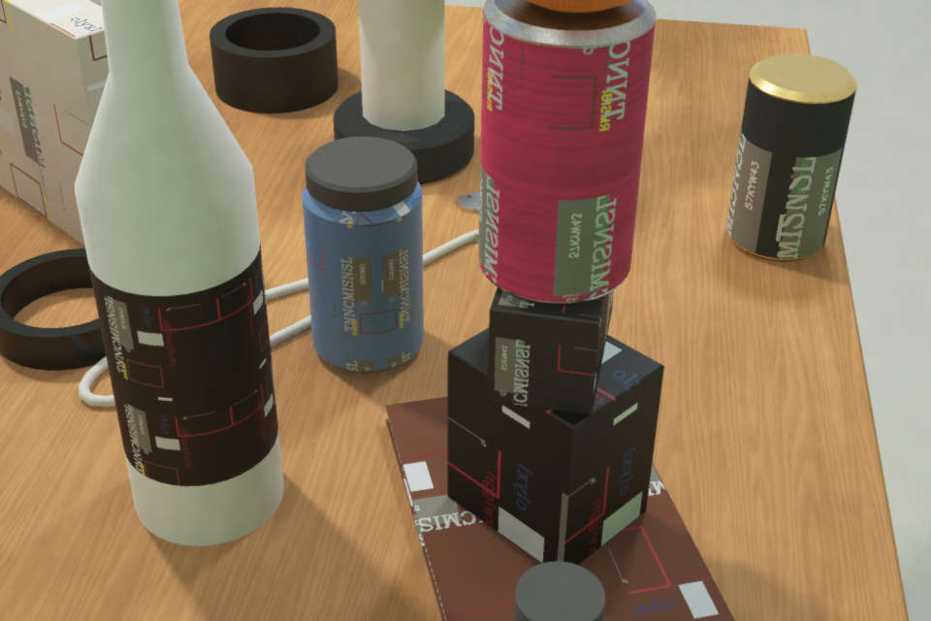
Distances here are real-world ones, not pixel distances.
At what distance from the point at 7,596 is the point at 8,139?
379 mm

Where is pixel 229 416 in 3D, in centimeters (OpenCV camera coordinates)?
(-10.9, 4.9, 59.5)

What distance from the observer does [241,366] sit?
0.59 m

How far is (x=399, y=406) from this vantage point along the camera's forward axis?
70.6 centimetres

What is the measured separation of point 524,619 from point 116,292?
0.24 meters

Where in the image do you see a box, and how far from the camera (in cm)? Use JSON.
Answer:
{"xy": [553, 454], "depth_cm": 56.8}

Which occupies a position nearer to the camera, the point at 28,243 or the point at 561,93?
the point at 561,93

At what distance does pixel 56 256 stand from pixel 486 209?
1.245 ft

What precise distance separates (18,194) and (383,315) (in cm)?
33.4

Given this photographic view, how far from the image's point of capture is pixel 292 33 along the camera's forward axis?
1.07 metres

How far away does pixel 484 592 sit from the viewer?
0.60 m

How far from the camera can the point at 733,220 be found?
854 mm

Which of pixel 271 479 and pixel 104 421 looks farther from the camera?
pixel 104 421

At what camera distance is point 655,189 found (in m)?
0.93

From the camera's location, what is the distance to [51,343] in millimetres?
735

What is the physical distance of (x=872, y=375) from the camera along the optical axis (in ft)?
6.32

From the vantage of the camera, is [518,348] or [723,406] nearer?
[518,348]

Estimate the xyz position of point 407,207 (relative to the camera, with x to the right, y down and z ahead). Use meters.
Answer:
(-0.031, -0.056, 0.694)
